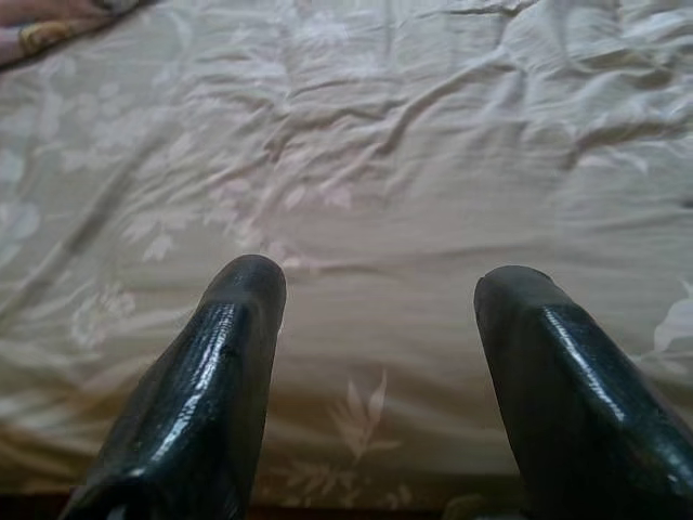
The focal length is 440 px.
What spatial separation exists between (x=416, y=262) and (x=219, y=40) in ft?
1.462

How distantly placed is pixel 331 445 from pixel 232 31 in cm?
55.7

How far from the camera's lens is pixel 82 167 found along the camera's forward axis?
0.474 m

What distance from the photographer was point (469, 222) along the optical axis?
1.269 ft

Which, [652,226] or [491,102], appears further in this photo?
[491,102]

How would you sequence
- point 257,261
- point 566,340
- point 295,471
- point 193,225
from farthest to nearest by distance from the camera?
point 193,225 > point 295,471 > point 257,261 > point 566,340

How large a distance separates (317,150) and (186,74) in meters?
0.236

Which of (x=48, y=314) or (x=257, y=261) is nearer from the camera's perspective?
(x=257, y=261)

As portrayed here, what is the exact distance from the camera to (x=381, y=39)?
1.843 ft

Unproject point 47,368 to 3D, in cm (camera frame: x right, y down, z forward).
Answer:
(-24.3, 9.0, 35.4)

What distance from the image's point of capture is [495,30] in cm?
54.7

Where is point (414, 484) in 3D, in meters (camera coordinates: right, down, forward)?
(0.058, 0.192, 0.367)

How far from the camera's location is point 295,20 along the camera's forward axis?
1.996ft

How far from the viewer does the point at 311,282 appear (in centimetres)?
37.0

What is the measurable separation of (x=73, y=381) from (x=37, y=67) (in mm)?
475

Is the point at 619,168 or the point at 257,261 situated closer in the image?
the point at 257,261

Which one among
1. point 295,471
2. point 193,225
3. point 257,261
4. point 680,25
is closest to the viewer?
point 257,261

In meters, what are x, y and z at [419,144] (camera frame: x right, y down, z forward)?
(0.076, -0.117, 0.446)

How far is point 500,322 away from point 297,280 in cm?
29.2

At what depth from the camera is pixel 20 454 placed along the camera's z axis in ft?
1.158

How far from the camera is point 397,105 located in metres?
0.483

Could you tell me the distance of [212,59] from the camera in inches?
22.46

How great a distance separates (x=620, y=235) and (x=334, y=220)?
0.247 m
